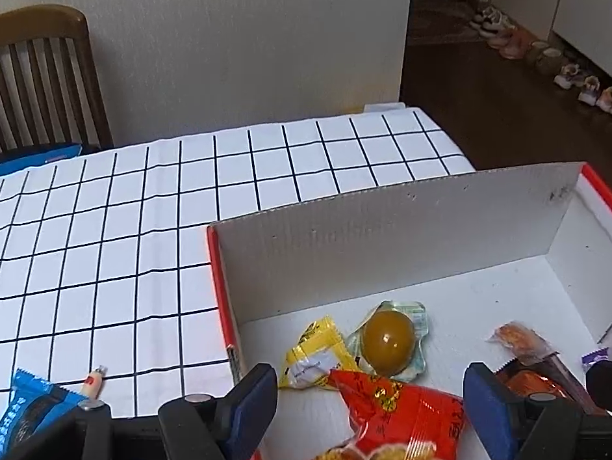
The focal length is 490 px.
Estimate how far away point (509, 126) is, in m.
1.826
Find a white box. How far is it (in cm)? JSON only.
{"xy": [536, 244], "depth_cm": 38.8}
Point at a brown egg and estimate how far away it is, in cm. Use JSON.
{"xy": [388, 333], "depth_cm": 31.4}
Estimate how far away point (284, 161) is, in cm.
46.3
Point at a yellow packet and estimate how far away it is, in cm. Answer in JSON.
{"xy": [319, 351], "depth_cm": 29.4}
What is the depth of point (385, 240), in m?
0.327
